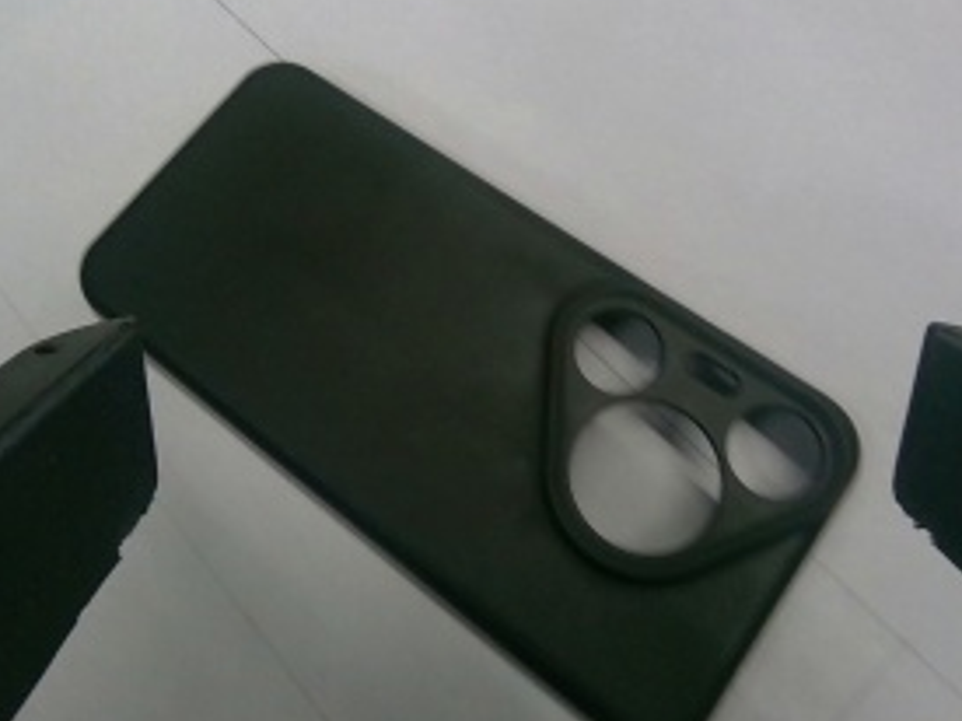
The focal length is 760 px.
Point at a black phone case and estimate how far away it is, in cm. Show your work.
Position in the image: (362, 299)
Opposite edges: (144, 192), (776, 600)
Span in pixels = sqrt((776 - 144)^2 + (600 - 192)^2) = 752 px
True span ≈ 16.2 cm
Distance from the camera = focal length * true span / span in pixels = 760 * 16.2 / 752 = 16.4 cm
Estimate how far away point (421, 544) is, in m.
0.150
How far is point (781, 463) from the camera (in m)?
0.158
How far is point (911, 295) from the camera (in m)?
0.168
